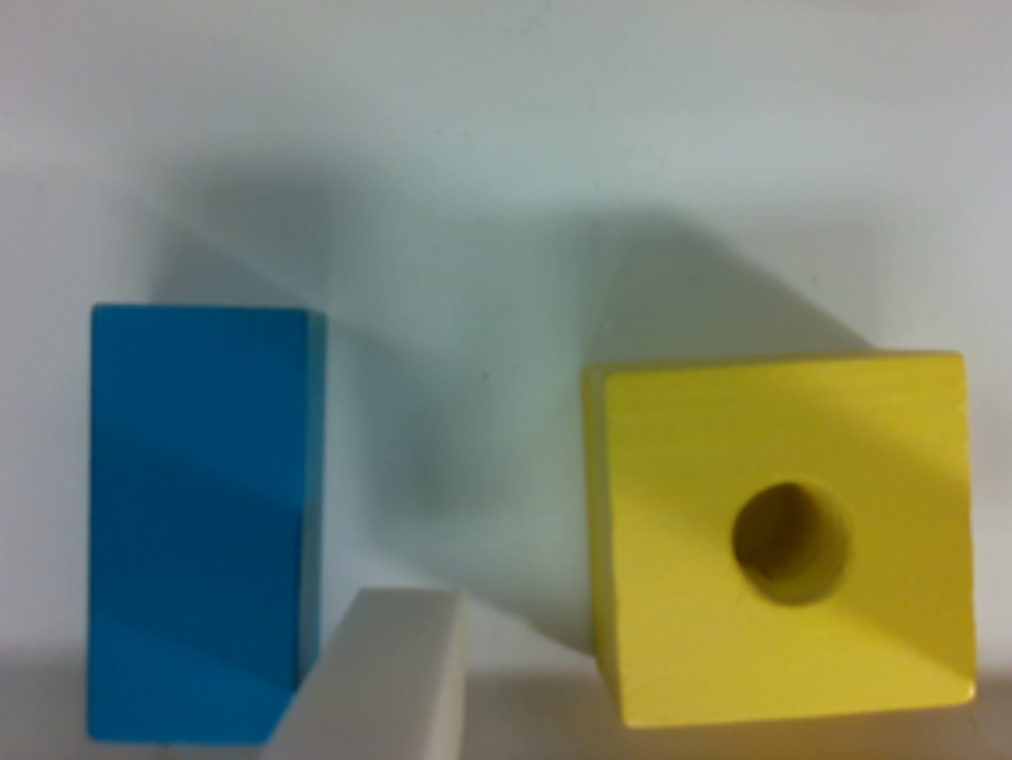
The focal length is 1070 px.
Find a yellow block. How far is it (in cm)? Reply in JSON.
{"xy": [782, 502], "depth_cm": 16.9}
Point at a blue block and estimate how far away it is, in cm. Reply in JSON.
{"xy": [204, 394], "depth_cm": 14.6}
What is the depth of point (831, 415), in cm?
14.7
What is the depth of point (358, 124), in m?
0.175
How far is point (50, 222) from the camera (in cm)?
17.3
